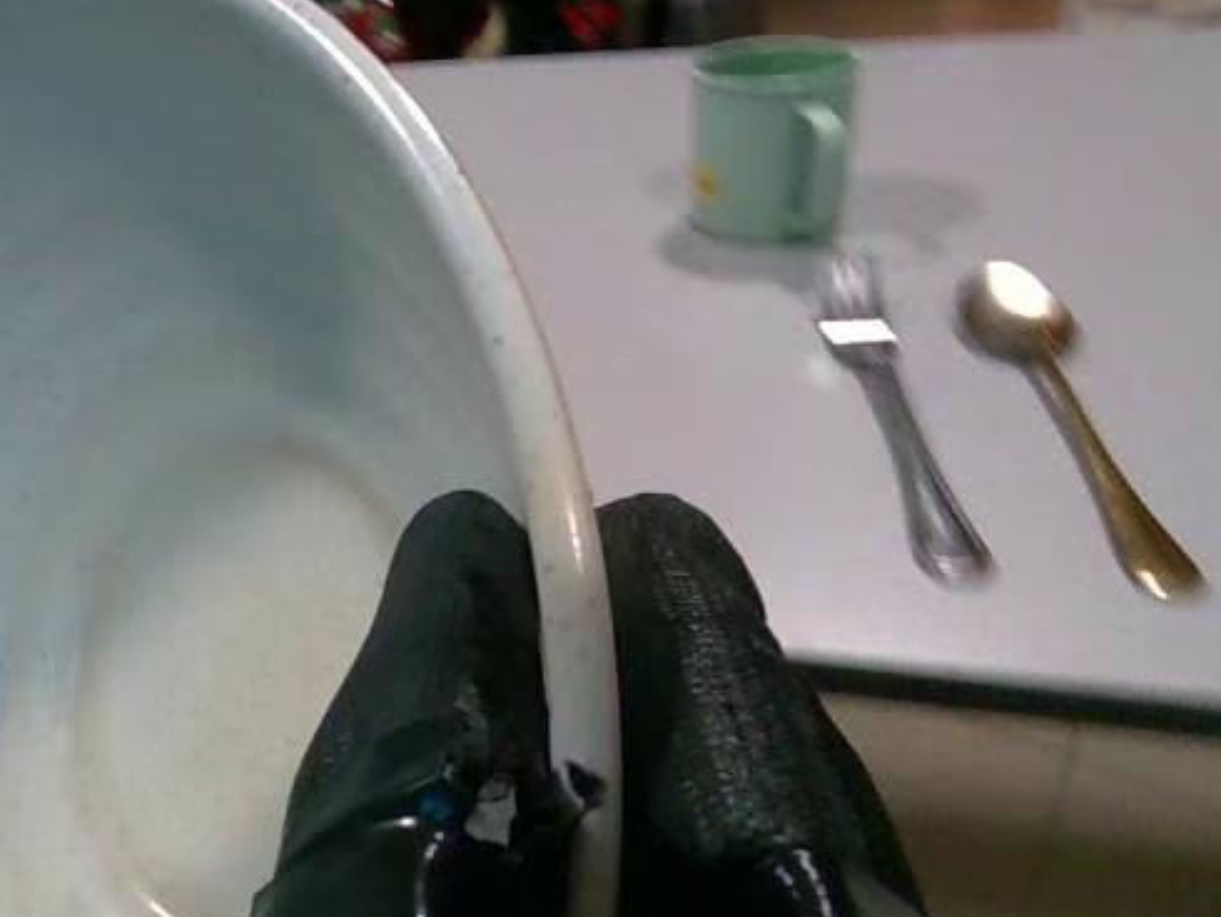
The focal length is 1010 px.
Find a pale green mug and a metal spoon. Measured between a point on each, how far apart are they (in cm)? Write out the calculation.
Pale green mug: pixel (766, 133), depth ≈ 49.4 cm
Metal spoon: pixel (1075, 414), depth ≈ 36.6 cm
Difference in the image plane ≈ 16.3 cm
Depth difference = 49.4 - 36.6 = 12.8 cm
Straight-line distance = sqrt(difference in the image plane^2 + depth difference^2) = sqrt(16.3^2 + 12.8^2) = 20.7 cm
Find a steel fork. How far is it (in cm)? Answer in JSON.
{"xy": [898, 414], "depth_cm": 38.2}
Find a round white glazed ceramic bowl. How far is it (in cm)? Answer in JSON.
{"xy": [53, 527], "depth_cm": 15.0}
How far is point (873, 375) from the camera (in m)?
0.407
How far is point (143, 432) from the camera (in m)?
0.143
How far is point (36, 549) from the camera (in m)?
0.150
